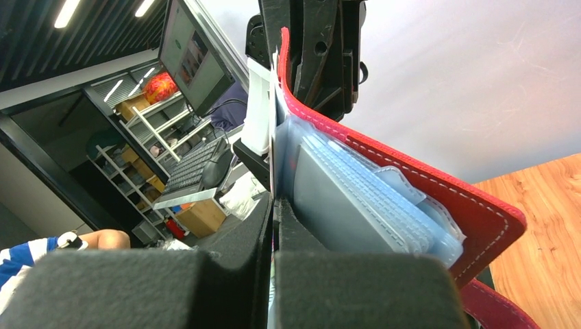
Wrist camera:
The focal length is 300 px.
real distance pixel [175, 14] to pixel [102, 133]: 4.41 metres
pixel [175, 14] depth from viewpoint: 0.60 metres
pixel [334, 245] camera distance: 0.10 metres
